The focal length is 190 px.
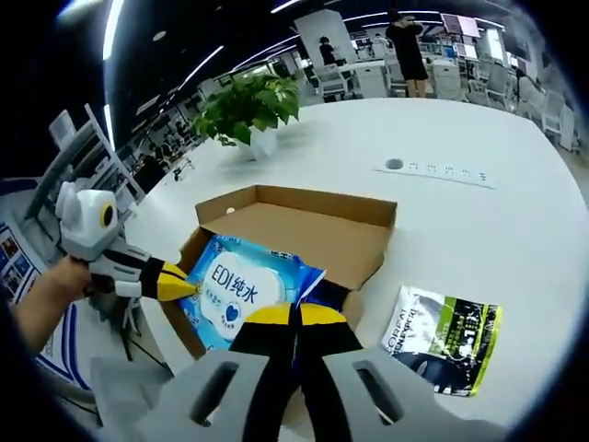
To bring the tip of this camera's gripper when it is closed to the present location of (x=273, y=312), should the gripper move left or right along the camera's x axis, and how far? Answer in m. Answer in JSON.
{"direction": "left", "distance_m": 0.022}

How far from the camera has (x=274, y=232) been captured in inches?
11.06

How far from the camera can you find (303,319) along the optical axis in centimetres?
8.3

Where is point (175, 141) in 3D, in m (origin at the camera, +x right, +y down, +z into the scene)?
(-3.931, -2.513, 5.135)

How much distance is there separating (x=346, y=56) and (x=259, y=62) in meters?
2.646

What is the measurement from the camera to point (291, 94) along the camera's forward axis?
1.897 ft

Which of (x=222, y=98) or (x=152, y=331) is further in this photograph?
(x=222, y=98)

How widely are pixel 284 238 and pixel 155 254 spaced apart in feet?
1.751

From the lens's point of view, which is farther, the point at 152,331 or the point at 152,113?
the point at 152,113

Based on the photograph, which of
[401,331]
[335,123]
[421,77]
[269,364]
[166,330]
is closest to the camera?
[269,364]

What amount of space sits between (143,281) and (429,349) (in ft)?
1.067

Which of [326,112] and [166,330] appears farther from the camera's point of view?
[326,112]

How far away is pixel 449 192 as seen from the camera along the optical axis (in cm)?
27.1

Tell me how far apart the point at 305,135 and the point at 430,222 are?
0.542m

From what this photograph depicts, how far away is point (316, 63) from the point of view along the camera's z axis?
3.932m

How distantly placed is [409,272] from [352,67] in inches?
123.02

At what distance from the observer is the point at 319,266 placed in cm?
19.3

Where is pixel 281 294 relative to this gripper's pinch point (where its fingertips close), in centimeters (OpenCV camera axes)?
(-2.2, 0.1, 0.8)

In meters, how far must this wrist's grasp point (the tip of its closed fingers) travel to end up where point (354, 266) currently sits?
0.078

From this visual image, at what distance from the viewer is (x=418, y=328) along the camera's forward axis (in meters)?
0.168

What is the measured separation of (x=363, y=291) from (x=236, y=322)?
6.62 inches

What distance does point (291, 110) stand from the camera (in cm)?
54.7

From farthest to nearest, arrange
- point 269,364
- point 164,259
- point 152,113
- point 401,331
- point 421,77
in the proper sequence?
point 152,113 → point 421,77 → point 164,259 → point 401,331 → point 269,364

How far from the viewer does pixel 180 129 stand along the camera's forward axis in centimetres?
511.5

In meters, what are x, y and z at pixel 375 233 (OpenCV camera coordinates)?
(0.113, 0.022, 0.254)

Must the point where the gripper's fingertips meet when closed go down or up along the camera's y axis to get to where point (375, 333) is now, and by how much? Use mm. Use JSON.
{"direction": "down", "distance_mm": 84}

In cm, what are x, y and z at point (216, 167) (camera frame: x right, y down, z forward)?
(-35.8, -23.2, 81.7)
